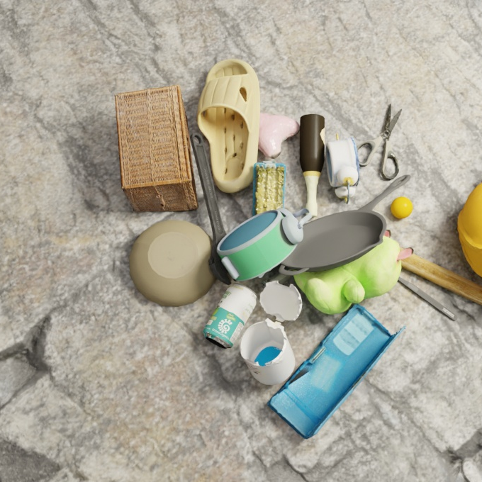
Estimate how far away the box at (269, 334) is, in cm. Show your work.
Edges: (277, 281), (264, 384)
Real span ≈ 16.5 cm
Span in the image = √((277 − 264)² + (384 − 281)²) = 104 px
Focal length ≈ 650 px
Distance from the camera = focal length × real span ÷ span in the image = 650 × 16.5 ÷ 104 = 103.1 cm
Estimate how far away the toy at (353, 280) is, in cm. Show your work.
Edges: (300, 291), (400, 247)
Real span ≈ 18.4 cm
Span in the image = √((400 − 300)² + (291 − 247)²) = 109 px
Distance from the camera = focal length × real span ÷ span in the image = 650 × 18.4 ÷ 109 = 109.7 cm
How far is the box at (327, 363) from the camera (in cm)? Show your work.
Edges: (377, 320), (287, 423)
Real span ≈ 22.0 cm
Span in the image = √((377 − 287)² + (423 − 320)²) = 137 px
Distance from the camera = focal length × real span ÷ span in the image = 650 × 22.0 ÷ 137 = 104.4 cm
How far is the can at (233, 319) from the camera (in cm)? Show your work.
Edges: (247, 286), (214, 344)
Real span ≈ 10.9 cm
Span in the image = √((247 − 214)² + (344 − 286)²) = 67 px
Distance from the camera = focal length × real span ÷ span in the image = 650 × 10.9 ÷ 67 = 105.7 cm
